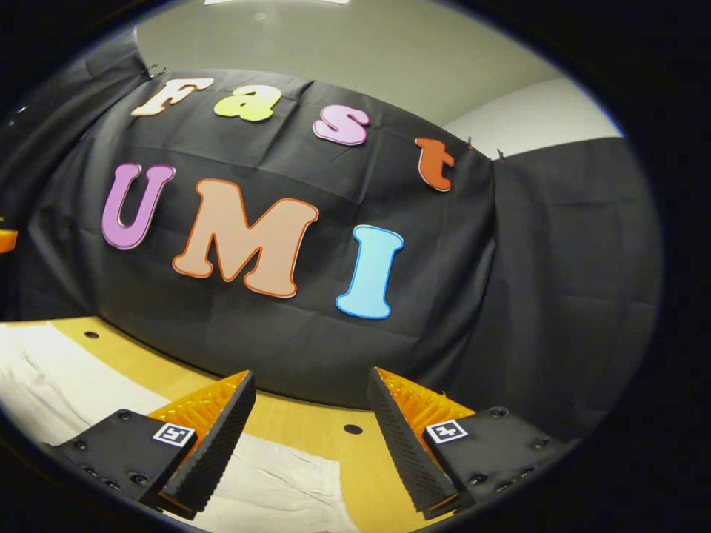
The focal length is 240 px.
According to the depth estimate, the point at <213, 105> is 57.3 centimetres from the camera.
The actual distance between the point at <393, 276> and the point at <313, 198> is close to 35.8 centimetres.
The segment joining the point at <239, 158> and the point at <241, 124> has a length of 17.5 centimetres.
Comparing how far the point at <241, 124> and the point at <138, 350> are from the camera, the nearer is the point at <138, 350>.
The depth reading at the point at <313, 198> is 66.5 centimetres.
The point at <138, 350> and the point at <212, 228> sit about 54.0 centimetres from each other.
